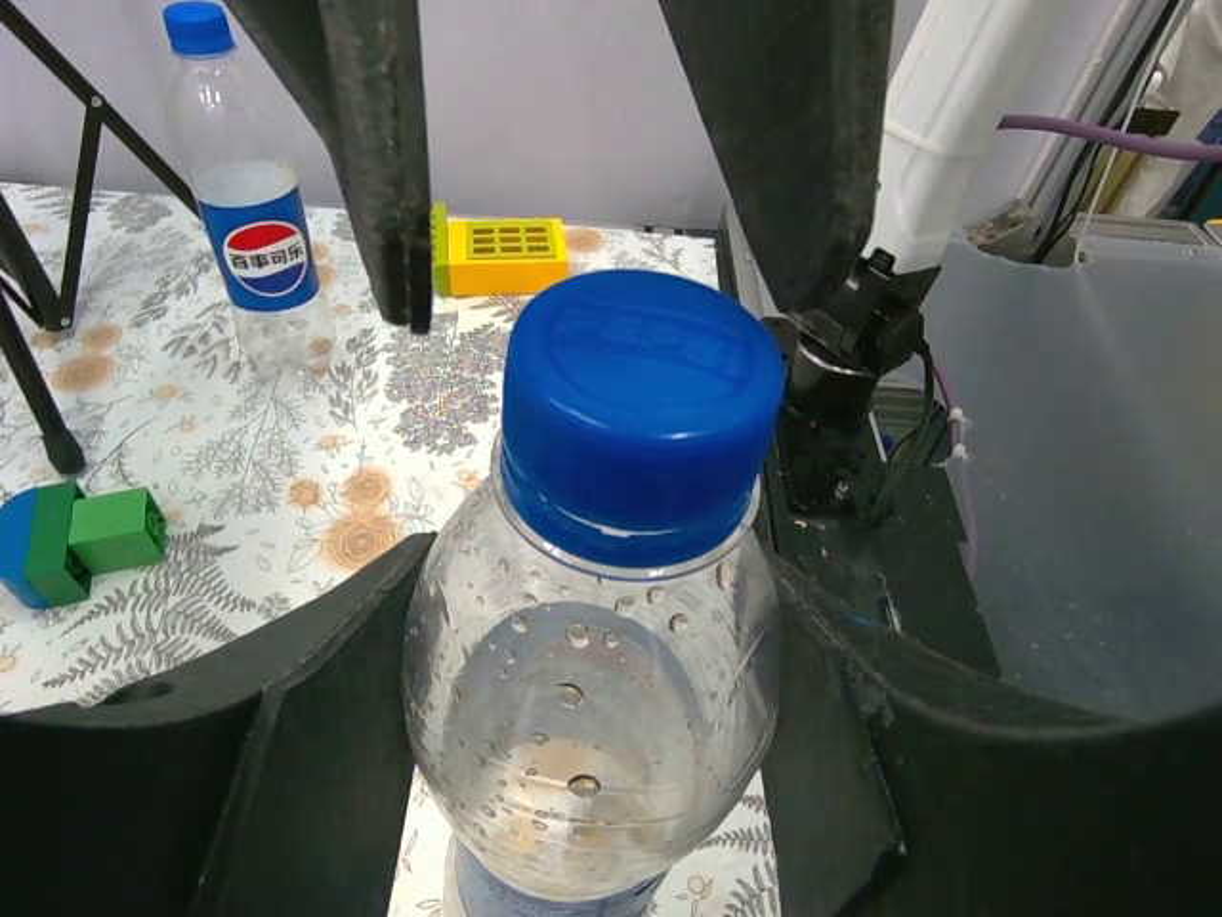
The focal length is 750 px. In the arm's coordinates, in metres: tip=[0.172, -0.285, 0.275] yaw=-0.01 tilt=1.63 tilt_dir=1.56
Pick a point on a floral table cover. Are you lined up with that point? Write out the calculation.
Floral table cover: at (287, 482)
Where the gripper would land if lowered vertically: (564, 895)
Error right in the image ~ -0.184 m
Error up in the image ~ 0.231 m
Image right, in the arm's axes = (cos(yaw), sin(yaw)) = (cos(-0.01), sin(-0.01)) = (1.000, -0.010)
Image up, in the arm's axes = (-sin(yaw), cos(yaw)) = (0.010, 1.000)
Move = error right * image right + error up * image up = -0.184 * (1.000, -0.010) + 0.231 * (0.010, 1.000) = (-0.182, 0.233) m
Target = tip + move = (0.172, -0.285) + (-0.182, 0.233) = (-0.010, -0.052) m
Distance to move = sqrt((-0.182)**2 + 0.233**2) = 0.296 m
Lined up (within 0.02 m)? 0.296 >= 0.02, so no
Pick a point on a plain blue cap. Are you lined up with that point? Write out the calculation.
Plain blue cap: at (642, 381)
Where the gripper would land if lowered vertically: (564, 895)
Error right in the image ~ 0.002 m
Error up in the image ~ -0.033 m, after correcting for the viewing angle (in raw pixels, the point is above the landing spot)
Image right, in the arm's axes = (cos(yaw), sin(yaw)) = (cos(-0.01), sin(-0.01)) = (1.000, -0.010)
Image up, in the arm's axes = (-sin(yaw), cos(yaw)) = (0.010, 1.000)
Move = error right * image right + error up * image up = 0.002 * (1.000, -0.010) + (-0.033) * (0.010, 1.000) = (0.002, -0.033) m
Target = tip + move = (0.172, -0.285) + (0.002, -0.033) = (0.174, -0.318) m
Distance to move = sqrt(0.002**2 + (-0.033)**2) = 0.033 m
Lined up (within 0.02 m)? 0.033 >= 0.02, so no
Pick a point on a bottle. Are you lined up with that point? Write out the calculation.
Bottle: at (239, 176)
Where the gripper would land if lowered vertically: (564, 895)
Error right in the image ~ -0.199 m
Error up in the image ~ 0.322 m
Image right, in the arm's axes = (cos(yaw), sin(yaw)) = (cos(-0.01), sin(-0.01)) = (1.000, -0.010)
Image up, in the arm's axes = (-sin(yaw), cos(yaw)) = (0.010, 1.000)
Move = error right * image right + error up * image up = -0.199 * (1.000, -0.010) + 0.322 * (0.010, 1.000) = (-0.196, 0.324) m
Target = tip + move = (0.172, -0.285) + (-0.196, 0.324) = (-0.024, 0.039) m
Distance to move = sqrt((-0.196)**2 + 0.324**2) = 0.379 m
Lined up (within 0.02 m)? 0.379 >= 0.02, so no
